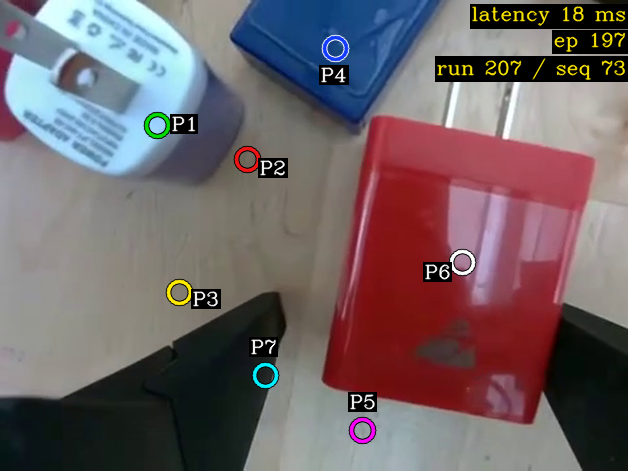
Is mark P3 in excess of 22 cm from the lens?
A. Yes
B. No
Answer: B
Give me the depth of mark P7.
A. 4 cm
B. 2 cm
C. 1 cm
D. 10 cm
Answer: D
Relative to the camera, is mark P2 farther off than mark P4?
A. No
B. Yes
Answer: B
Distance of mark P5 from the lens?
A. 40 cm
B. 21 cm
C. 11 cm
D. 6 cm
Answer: C
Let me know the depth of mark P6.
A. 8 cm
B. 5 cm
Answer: A
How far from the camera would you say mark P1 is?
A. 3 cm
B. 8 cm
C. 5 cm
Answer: B
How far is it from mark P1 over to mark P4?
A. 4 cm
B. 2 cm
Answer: A
